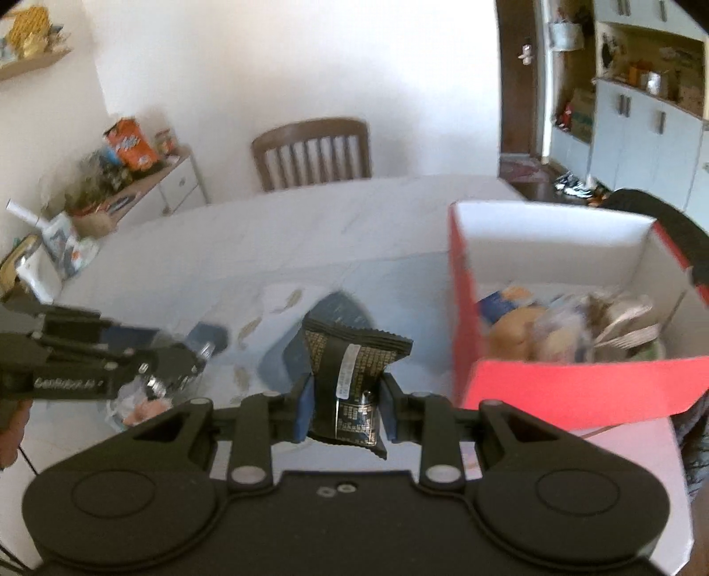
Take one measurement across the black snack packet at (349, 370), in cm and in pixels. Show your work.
Actual size ≈ 5.3 cm
Edge pixels: (332, 444), (359, 328)
Size in the image = √((359 - 332)² + (444 - 328)²) = 119 px
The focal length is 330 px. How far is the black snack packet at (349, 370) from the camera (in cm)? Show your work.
Depth = focal length × actual size / size in the image = 330 × 5.3 / 119 = 14.7 cm
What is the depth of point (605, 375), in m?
0.169
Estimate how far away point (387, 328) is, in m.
0.361
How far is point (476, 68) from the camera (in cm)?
96.7
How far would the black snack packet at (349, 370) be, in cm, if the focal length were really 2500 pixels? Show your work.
Depth = focal length × actual size / size in the image = 2500 × 5.3 / 119 = 111.3 cm
